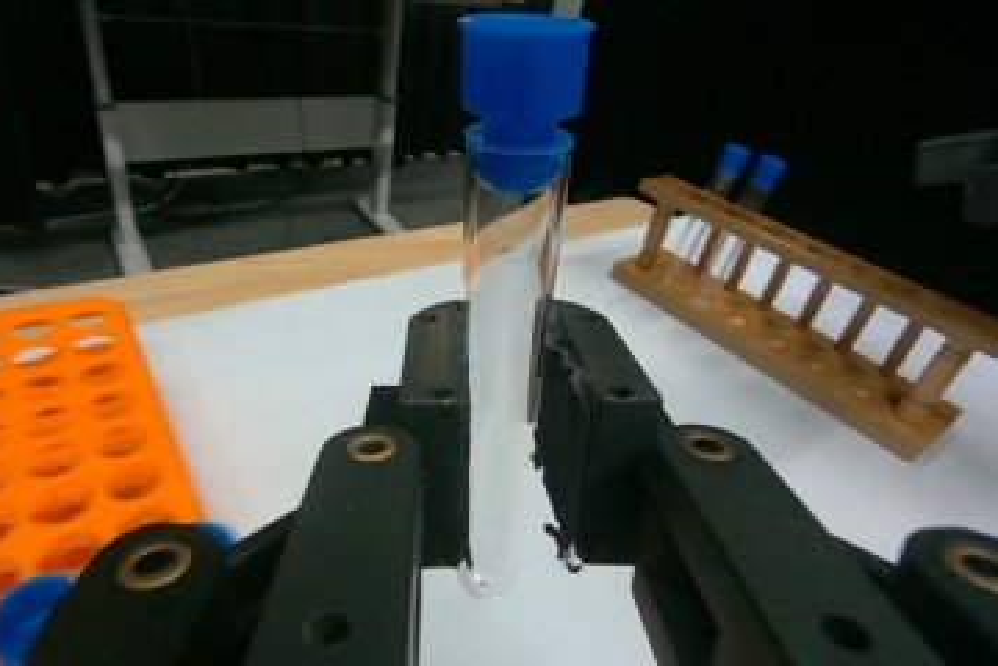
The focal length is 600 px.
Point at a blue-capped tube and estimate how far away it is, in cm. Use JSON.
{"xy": [525, 48], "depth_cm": 6.1}
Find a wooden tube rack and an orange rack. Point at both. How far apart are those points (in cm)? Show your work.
Wooden tube rack: at (896, 409), depth ≈ 36.4 cm
Orange rack: at (20, 462), depth ≈ 21.6 cm
Gap in the image plane ≈ 42.8 cm
Depth gap = 36.4 − 21.6 = 14.8 cm
Straight-line distance = √(gap in the image plane² + depth gap²) = √(42.8² + 14.8²) = 45.3 cm
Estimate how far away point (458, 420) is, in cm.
7.8
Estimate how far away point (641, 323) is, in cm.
44.8
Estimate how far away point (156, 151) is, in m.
1.577
